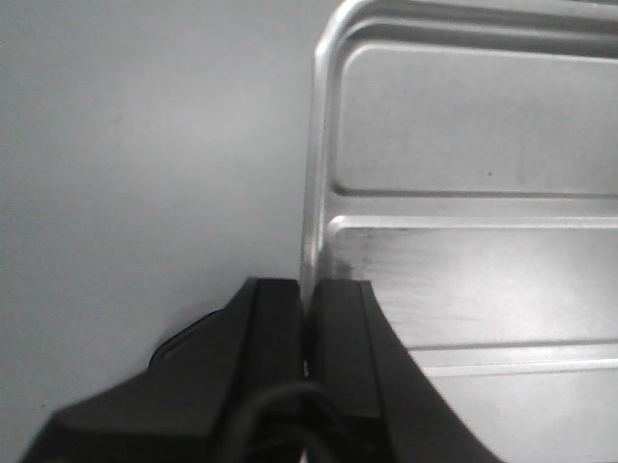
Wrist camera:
1. From the camera's viewpoint, is the spot at (122, 394) closer in than the spot at (135, 232)?
yes
2. For this image, determine the depth of the spot at (46, 164).
approx. 989 mm
3. Depth check: which is nearer the camera, the spot at (119, 392) or the spot at (342, 160)?
the spot at (119, 392)
